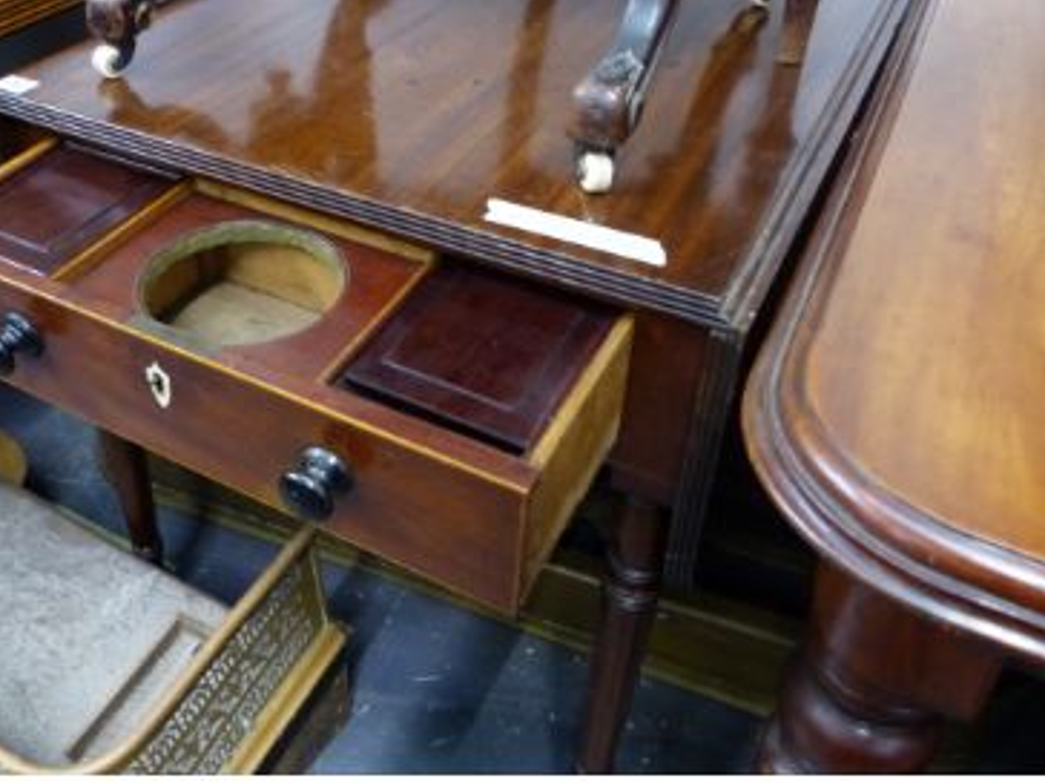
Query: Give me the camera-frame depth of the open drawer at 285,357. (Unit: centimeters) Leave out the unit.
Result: 89.3
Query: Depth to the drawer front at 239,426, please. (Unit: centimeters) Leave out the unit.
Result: 89.7
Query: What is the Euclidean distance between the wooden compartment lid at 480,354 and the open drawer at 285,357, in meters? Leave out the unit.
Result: 0.125
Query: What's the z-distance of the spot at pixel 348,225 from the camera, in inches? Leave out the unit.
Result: 40.0
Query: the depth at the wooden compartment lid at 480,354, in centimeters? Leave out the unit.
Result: 89.2
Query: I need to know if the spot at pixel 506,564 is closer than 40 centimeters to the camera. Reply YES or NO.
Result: NO
